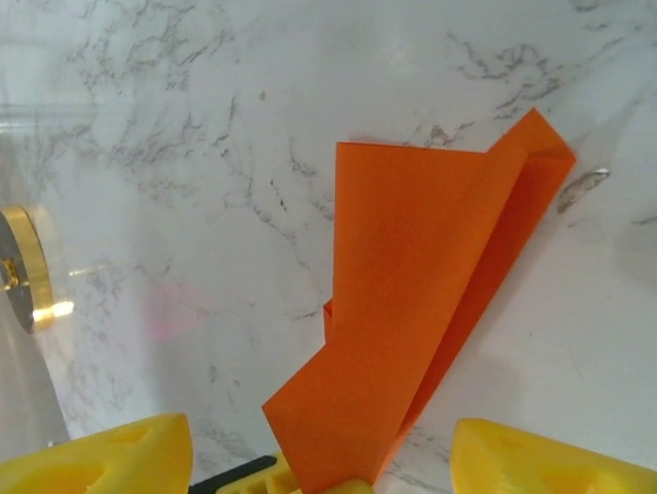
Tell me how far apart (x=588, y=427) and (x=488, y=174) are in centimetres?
7.5

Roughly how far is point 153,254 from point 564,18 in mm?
259

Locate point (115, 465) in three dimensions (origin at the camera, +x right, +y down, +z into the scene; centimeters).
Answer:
(-3.2, 3.3, 6.8)

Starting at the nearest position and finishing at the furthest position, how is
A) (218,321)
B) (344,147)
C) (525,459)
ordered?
(525,459) < (344,147) < (218,321)

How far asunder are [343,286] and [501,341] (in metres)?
0.058

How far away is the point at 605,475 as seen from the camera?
0.068m

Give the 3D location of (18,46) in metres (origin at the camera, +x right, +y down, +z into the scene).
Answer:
(-0.278, -0.179, 0.411)

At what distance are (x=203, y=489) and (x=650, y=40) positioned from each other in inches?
8.03

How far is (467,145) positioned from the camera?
0.135m

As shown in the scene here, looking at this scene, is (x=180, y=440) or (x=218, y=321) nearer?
(x=180, y=440)

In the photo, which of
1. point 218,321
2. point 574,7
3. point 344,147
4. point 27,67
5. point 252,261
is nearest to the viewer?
point 574,7

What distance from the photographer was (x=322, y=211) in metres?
0.182

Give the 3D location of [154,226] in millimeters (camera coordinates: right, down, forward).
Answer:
(-110, -13, 289)

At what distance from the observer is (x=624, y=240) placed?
112 mm

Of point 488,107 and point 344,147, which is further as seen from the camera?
point 344,147

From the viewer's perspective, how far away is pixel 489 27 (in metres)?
0.125

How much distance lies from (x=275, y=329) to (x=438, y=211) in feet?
0.361

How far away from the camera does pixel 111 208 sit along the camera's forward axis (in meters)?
0.334

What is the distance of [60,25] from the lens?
331mm

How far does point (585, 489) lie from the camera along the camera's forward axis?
0.071 metres

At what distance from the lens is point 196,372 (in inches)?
11.38

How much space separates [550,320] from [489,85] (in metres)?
0.067

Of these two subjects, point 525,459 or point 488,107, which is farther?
point 488,107
